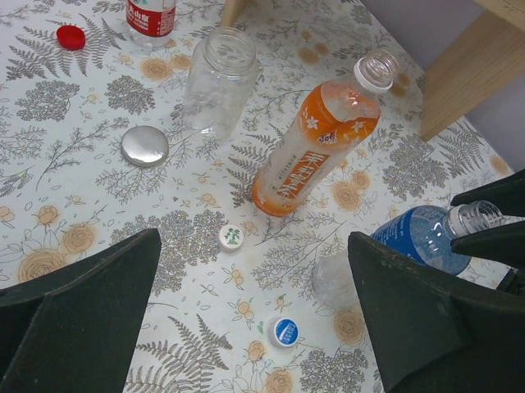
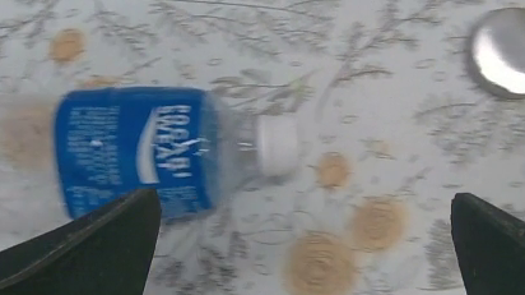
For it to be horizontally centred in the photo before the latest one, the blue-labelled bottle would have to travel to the left.
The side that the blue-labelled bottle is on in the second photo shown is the left.
